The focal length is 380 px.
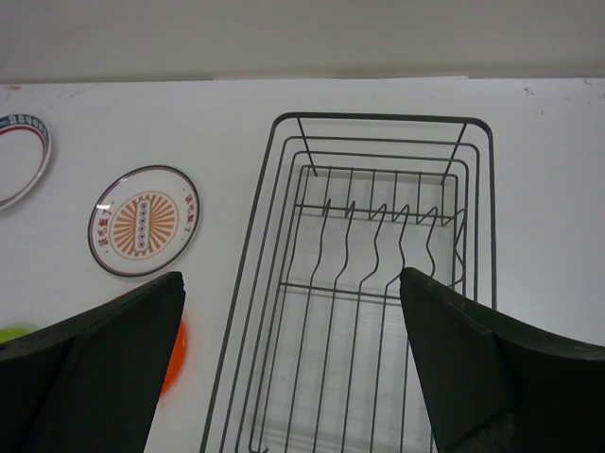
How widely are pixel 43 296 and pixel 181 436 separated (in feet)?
0.986

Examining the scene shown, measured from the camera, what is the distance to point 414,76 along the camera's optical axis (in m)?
0.578

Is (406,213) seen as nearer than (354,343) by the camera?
No

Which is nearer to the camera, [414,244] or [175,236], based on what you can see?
[414,244]

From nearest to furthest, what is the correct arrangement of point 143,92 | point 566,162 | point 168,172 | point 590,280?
point 590,280 → point 566,162 → point 168,172 → point 143,92

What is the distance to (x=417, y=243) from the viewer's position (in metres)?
0.478

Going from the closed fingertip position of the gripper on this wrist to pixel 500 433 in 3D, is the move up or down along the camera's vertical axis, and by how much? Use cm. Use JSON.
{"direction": "down", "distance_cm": 2.2}

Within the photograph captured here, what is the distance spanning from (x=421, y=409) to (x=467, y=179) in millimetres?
288

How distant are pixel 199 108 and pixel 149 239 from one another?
0.787 ft

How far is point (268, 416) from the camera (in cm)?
43.6

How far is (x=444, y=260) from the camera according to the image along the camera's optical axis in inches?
18.27

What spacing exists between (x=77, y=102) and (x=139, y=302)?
0.735m

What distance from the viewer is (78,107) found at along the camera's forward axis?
68.3cm

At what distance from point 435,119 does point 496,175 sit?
0.144 meters

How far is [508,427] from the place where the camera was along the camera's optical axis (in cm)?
7.0

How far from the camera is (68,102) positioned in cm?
69.3

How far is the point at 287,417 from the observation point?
433 mm

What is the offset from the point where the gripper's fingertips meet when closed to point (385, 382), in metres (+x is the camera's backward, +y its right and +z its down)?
(-0.277, 0.098, 0.157)

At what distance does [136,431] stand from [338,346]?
14.34 inches

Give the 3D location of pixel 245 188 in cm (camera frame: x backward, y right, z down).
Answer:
(-55.6, -8.8, -6.1)

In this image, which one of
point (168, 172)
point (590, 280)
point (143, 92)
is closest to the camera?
point (590, 280)

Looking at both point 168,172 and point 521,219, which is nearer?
point 521,219

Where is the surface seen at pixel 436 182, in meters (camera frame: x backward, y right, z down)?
(-0.504, 0.178, -0.063)

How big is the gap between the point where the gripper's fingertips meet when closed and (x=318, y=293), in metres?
0.336

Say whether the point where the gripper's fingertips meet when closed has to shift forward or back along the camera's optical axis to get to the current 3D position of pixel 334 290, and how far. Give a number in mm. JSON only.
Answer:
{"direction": "forward", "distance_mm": 324}

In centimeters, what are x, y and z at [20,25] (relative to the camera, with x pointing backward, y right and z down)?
(-60.0, -46.1, -33.0)

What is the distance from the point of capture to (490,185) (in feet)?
1.596
